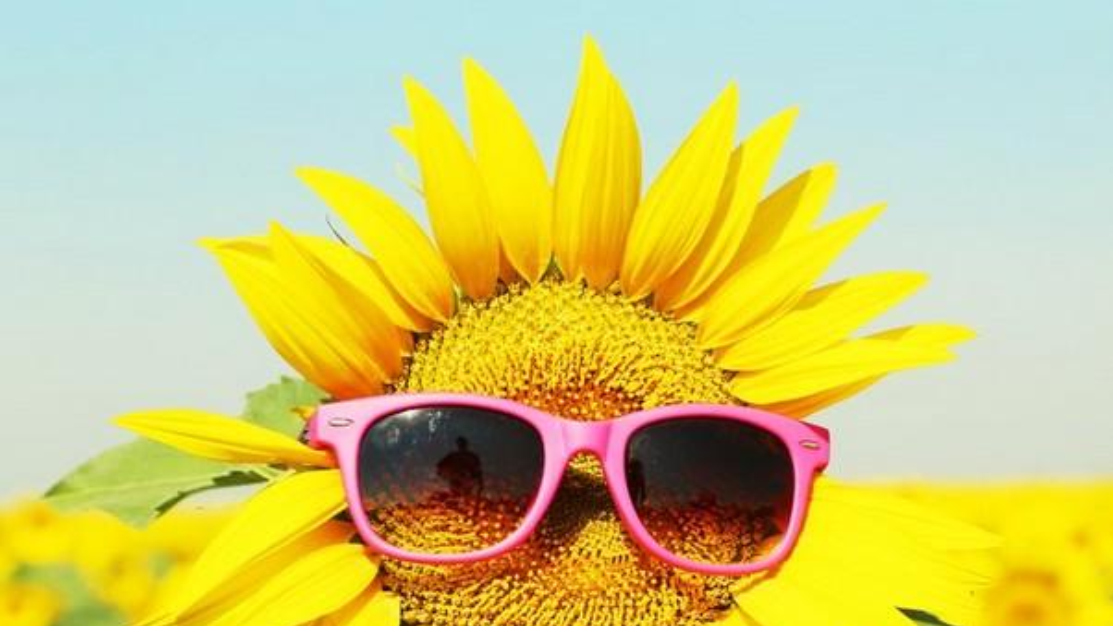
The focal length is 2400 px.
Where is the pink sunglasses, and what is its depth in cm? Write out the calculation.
Location: (527, 457)
Edge pixels: (309, 442), (808, 486)
Size in pixels = sqrt((808 - 309)^2 + (486 - 442)^2) = 501 px
True size ≈ 14.0 cm
Distance = focal length * true size / size in pixels = 2400 * 14.0 / 501 = 67.1 cm
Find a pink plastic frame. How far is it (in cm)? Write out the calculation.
Location: (557, 457)
Edge pixels: (309, 442), (812, 479)
Size in pixels = sqrt((812 - 309)^2 + (479 - 442)^2) = 504 px
True size ≈ 14.0 cm
Distance = focal length * true size / size in pixels = 2400 * 14.0 / 504 = 66.7 cm
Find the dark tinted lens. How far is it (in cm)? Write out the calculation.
Location: (448, 477)
Edge pixels: (359, 486), (542, 468)
Size in pixels = sqrt((542 - 359)^2 + (486 - 468)^2) = 184 px
True size ≈ 5.1 cm
Distance = focal length * true size / size in pixels = 2400 * 5.1 / 184 = 66.5 cm
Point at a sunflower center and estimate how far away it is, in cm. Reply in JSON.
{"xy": [579, 536], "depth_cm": 67.8}
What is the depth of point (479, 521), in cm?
66.8
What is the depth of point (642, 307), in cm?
70.2
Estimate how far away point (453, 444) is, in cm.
65.8
